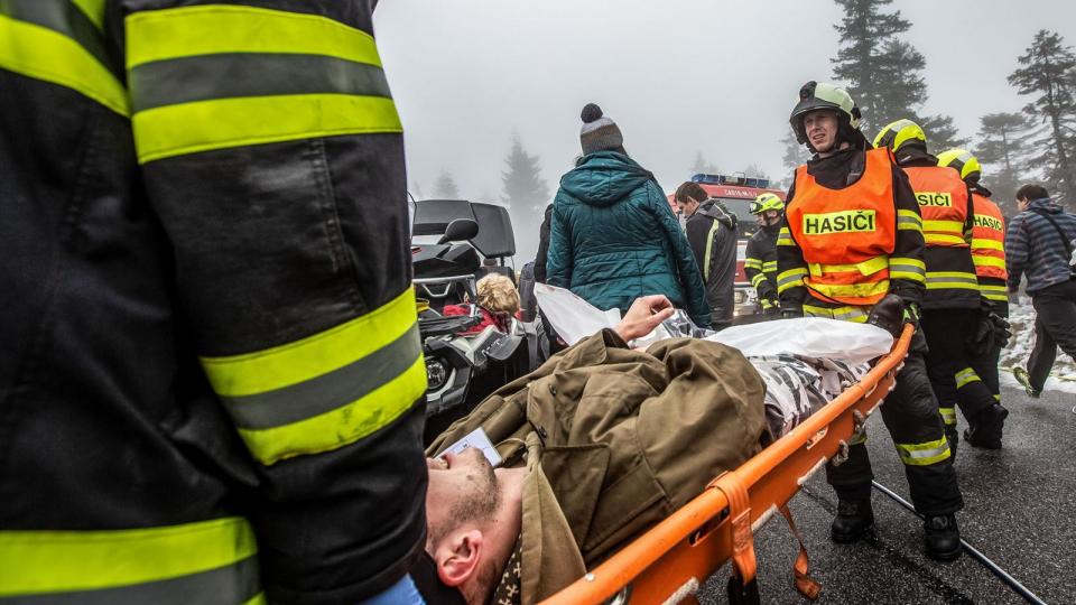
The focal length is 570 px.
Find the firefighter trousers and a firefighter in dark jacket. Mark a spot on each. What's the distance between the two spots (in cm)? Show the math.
Firefighter trousers: at (909, 444), depth ~ 216.8 cm
Firefighter in dark jacket: at (874, 287), depth ~ 228.5 cm
Offset across the image ~ 60.5 cm
Depth offset = 228.5 - 216.8 = 11.7 cm
Straight-line distance = sqrt(offset across the image**2 + depth offset**2) = sqrt(60.5**2 + 11.7**2) = 61.6 cm
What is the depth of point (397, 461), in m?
0.88
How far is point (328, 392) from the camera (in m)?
0.84
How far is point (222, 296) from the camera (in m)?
0.80
